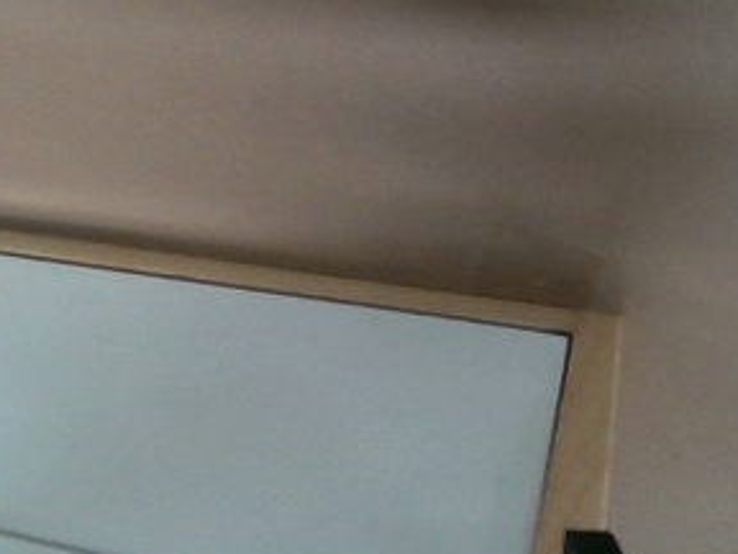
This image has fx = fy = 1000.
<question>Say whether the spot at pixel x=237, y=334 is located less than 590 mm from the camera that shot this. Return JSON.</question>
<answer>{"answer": true}</answer>
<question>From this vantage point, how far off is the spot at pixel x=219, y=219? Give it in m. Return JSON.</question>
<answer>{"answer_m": 0.269}</answer>
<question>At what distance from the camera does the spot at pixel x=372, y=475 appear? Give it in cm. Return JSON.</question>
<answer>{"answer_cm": 19.3}</answer>
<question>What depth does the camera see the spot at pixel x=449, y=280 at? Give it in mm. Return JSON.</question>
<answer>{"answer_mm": 258}</answer>
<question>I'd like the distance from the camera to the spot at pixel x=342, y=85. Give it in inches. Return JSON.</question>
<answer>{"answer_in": 9.5}</answer>
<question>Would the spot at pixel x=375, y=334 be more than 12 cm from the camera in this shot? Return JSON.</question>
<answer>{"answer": true}</answer>
